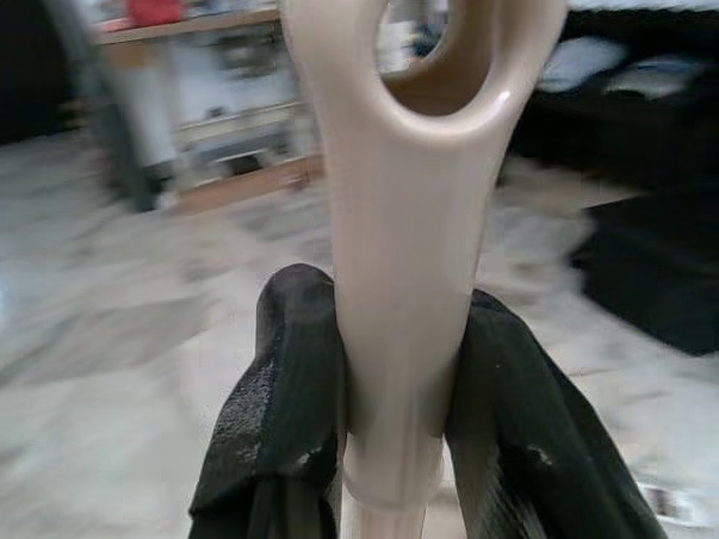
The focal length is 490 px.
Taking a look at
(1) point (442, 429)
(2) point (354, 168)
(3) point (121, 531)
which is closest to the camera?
(2) point (354, 168)

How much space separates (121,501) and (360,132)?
41.21 inches

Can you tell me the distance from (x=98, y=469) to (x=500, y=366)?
109.4 cm

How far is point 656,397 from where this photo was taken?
0.963m

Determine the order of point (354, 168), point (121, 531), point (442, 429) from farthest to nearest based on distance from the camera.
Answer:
point (121, 531), point (442, 429), point (354, 168)

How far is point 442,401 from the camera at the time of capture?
83 millimetres

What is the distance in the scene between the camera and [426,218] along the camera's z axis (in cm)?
6.1

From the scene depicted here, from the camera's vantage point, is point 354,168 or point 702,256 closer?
point 354,168

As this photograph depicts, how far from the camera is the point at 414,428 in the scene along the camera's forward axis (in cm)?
8.5

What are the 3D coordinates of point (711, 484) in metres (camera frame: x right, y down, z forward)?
(0.610, 0.374, 0.843)

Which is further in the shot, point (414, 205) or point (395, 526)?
point (395, 526)

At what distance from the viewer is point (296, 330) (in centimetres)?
7.2

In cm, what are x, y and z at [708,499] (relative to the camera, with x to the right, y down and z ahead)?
(59.5, 39.2, 82.9)

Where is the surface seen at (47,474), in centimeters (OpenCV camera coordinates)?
(-61.7, 40.4, 94.6)

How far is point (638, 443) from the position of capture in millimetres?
899

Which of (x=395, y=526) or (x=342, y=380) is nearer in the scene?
(x=342, y=380)

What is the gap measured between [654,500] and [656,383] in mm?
261

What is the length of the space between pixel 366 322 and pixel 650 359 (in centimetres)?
117.1

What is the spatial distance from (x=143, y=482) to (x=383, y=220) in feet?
3.405

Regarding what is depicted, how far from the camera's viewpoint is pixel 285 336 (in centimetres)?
7.2

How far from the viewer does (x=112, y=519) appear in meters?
0.867

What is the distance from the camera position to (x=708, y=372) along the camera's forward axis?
100.3cm

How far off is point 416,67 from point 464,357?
4.5cm
